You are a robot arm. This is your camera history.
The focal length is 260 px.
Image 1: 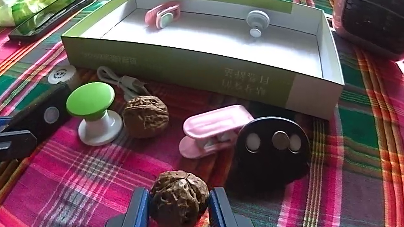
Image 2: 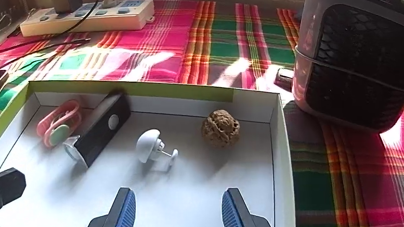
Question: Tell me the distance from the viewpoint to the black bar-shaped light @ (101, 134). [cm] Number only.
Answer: 20.3

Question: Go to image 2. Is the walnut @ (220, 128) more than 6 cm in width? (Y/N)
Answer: N

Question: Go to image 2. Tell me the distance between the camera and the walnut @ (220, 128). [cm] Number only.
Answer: 18.8

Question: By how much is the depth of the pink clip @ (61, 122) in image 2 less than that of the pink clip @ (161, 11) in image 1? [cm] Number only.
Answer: 7.0

